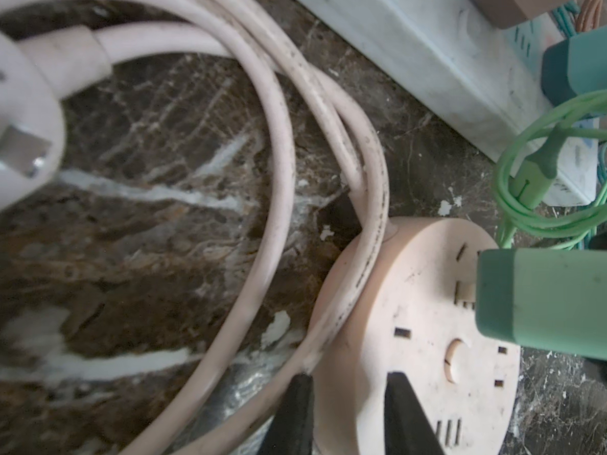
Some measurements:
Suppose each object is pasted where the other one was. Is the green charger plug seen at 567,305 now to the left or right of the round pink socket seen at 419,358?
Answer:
Left.
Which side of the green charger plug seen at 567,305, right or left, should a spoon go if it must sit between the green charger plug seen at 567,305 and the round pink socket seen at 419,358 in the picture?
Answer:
Left.
